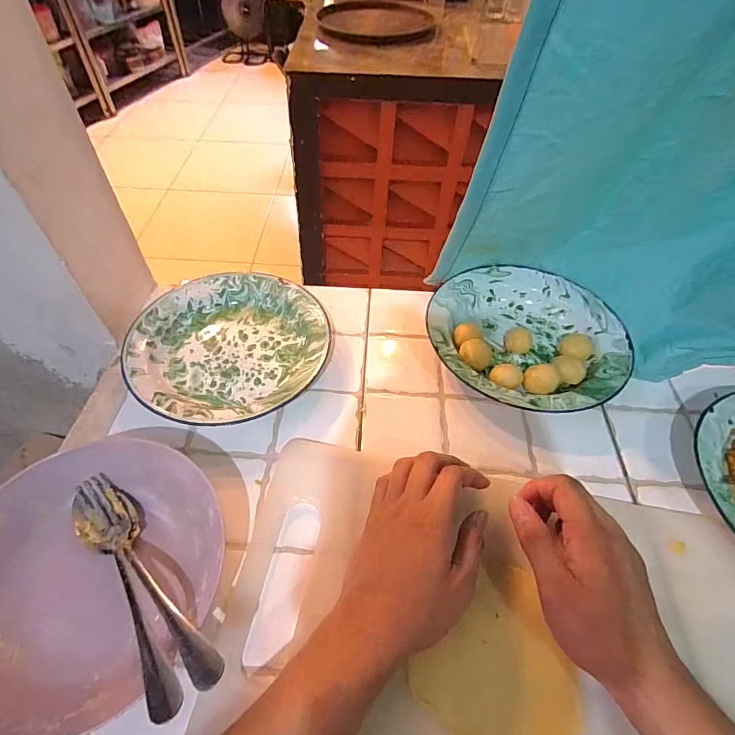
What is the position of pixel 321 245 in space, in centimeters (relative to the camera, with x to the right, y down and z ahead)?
(-15.6, -40.3, 142.3)

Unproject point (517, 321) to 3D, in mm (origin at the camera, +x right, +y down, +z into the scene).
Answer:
(179, -54, 517)

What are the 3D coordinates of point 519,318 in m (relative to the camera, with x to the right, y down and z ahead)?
(0.183, -0.058, 0.522)

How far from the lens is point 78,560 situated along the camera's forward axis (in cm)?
31.9

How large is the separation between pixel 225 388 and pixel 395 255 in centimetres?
109.5

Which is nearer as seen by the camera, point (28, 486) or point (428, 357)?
point (28, 486)

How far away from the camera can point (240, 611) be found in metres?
0.32

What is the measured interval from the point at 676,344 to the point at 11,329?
28.02 inches

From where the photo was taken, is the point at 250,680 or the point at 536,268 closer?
the point at 250,680

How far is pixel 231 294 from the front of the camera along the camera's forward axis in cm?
51.4

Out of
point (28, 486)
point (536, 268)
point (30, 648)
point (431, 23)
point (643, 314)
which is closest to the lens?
point (30, 648)

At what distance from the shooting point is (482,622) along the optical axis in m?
0.32

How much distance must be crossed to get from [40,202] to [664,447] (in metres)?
0.62

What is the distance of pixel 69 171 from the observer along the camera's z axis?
394mm

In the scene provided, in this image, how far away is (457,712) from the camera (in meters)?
0.28

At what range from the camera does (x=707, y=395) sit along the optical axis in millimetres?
463

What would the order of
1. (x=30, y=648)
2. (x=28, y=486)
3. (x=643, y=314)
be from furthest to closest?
(x=643, y=314)
(x=28, y=486)
(x=30, y=648)

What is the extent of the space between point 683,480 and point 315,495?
341 mm

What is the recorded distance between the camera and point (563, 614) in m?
0.28

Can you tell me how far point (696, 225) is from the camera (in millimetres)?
412

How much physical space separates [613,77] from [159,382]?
17.42 inches

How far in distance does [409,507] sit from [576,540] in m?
0.12

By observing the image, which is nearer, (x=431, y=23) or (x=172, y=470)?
(x=172, y=470)
